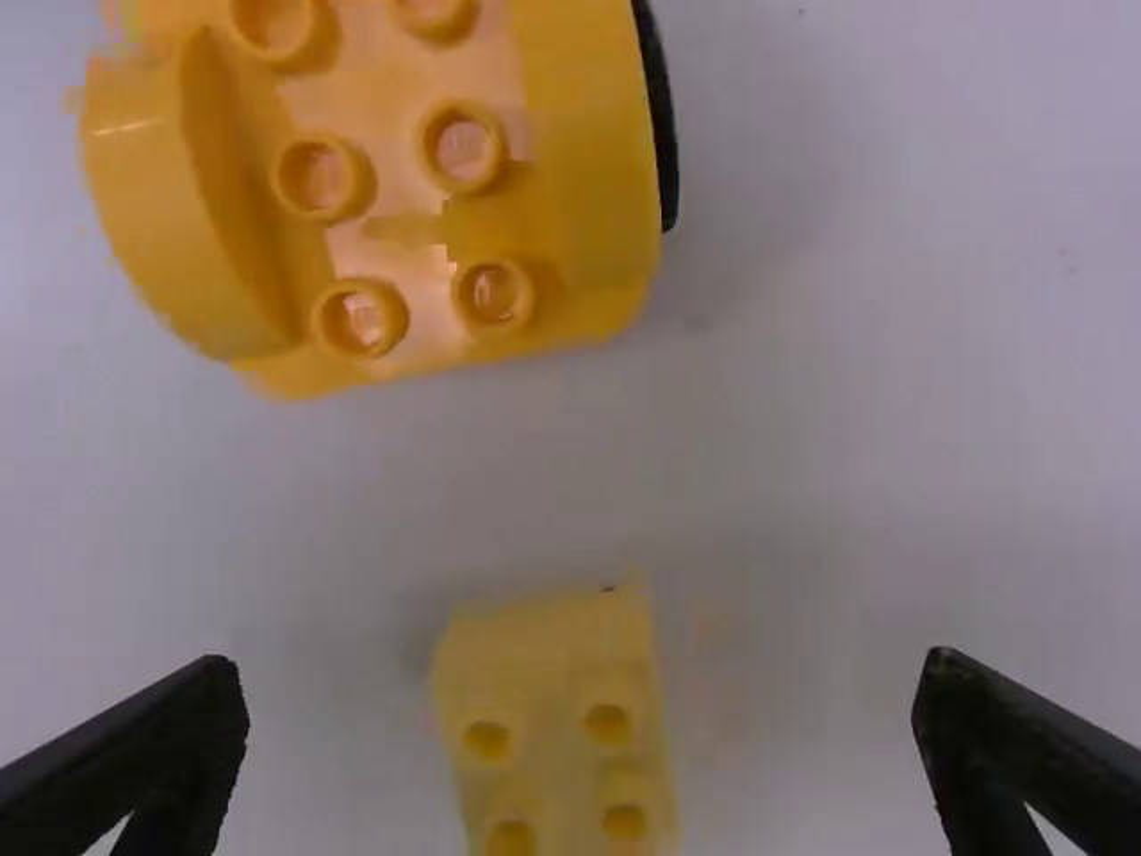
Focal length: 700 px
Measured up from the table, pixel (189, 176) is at 0.033 metres.
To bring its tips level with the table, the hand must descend 0.022 metres.
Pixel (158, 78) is 0.030 metres above the table.
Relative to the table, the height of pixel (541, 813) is 0.024 metres.
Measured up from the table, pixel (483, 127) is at 0.024 metres.
